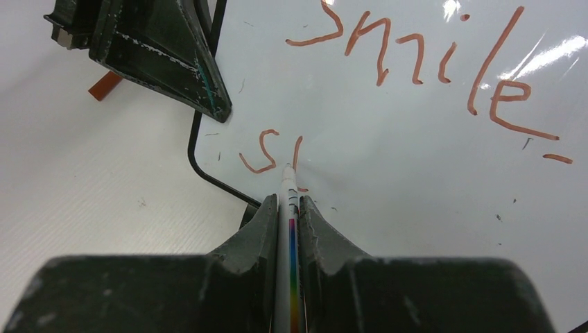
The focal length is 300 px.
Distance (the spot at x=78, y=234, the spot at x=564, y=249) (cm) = 32.9
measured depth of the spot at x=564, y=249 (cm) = 17.4
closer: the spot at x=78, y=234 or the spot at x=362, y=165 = spot at x=362, y=165
